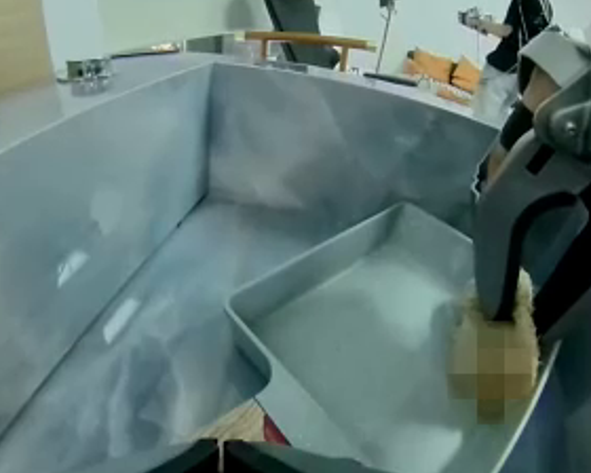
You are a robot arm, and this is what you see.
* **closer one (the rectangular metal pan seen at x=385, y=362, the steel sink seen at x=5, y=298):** steel sink
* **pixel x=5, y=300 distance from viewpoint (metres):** 0.104
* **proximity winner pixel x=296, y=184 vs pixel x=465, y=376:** pixel x=465, y=376
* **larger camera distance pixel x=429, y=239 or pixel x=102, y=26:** pixel x=102, y=26
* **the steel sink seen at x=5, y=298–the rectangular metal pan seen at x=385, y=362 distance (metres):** 0.217
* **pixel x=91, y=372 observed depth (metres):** 0.154
